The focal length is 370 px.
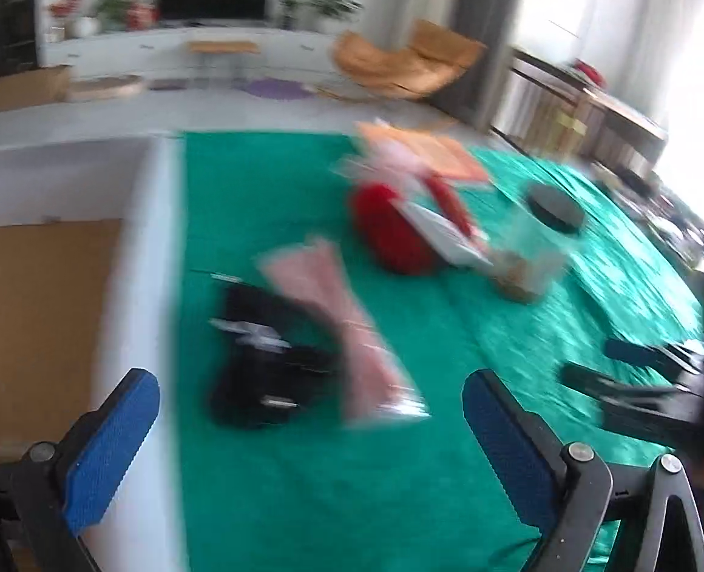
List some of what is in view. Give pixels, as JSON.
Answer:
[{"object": "white box", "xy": [158, 274]}]

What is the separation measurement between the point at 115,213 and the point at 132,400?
34.2cm

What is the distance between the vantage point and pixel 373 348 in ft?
0.935

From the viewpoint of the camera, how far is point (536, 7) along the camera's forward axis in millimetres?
1878

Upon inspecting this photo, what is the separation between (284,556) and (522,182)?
70.5cm

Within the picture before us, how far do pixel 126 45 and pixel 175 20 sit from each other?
1.372 feet

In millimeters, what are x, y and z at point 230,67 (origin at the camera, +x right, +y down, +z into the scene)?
(-863, -1616, 2331)

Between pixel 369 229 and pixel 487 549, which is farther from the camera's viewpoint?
pixel 369 229

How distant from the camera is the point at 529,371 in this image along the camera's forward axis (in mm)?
334

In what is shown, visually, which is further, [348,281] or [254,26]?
[254,26]

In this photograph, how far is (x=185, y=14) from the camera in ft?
6.714

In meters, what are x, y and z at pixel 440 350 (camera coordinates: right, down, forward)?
(0.081, 0.059, 0.333)

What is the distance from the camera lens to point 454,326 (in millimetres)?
357

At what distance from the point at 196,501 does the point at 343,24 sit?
3.149 meters

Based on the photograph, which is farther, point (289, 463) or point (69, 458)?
point (289, 463)

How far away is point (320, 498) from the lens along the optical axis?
222mm

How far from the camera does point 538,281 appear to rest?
1.308 feet

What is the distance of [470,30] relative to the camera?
2208 millimetres
